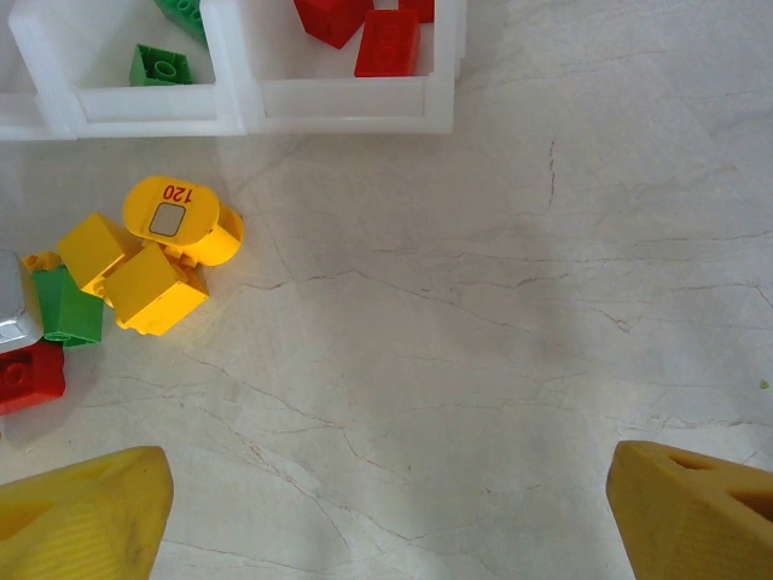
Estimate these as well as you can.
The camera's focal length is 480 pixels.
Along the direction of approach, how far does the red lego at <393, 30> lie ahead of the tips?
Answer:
Still 25.1 centimeters.
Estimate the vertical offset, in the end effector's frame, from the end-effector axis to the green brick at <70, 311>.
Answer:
The up/down offset of the green brick at <70, 311> from the tool axis, in the gripper's frame, is 5.6 centimeters down.
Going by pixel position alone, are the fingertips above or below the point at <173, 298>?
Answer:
The fingertips appear below the point at <173, 298> in the photo.
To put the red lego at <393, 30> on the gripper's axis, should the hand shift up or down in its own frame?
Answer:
To aim directly at the red lego at <393, 30>, the end effector must shift, in its own frame, up.
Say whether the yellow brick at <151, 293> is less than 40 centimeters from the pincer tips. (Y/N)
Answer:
Y
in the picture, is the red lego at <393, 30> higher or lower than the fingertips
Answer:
The red lego at <393, 30> is higher in the picture.
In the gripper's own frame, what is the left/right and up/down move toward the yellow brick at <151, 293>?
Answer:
Shift 12.6 centimeters to the left and 4.1 centimeters down.
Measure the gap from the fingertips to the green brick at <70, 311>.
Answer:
The green brick at <70, 311> is 25.2 centimeters away.
